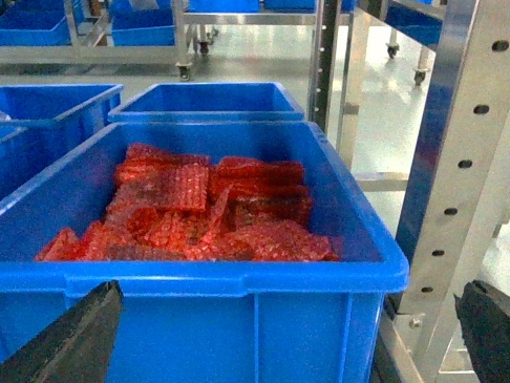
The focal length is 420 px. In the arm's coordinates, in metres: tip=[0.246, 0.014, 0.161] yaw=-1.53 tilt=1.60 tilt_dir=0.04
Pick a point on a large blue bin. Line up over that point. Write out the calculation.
Large blue bin: at (226, 343)
Spot straight below the gripper: below the picture
Error right in the picture ~ -0.027 m
Error up in the picture ~ 0.142 m
Picture right, in the arm's axes = (cos(yaw), sin(yaw)) = (cos(-1.53), sin(-1.53)) = (0.041, -0.999)
Picture up, in the arm's axes = (-sin(yaw), cos(yaw)) = (0.999, 0.041)
Move = error right * picture right + error up * picture up = -0.027 * (0.041, -0.999) + 0.142 * (0.999, 0.041) = (0.141, 0.033) m
New position = tip + move = (0.246, 0.014) + (0.141, 0.033) = (0.387, 0.047) m
Length of the move = sqrt(0.141**2 + 0.033**2) = 0.145 m
Already lined up (within 0.02 m)? 0.145 >= 0.02, so no
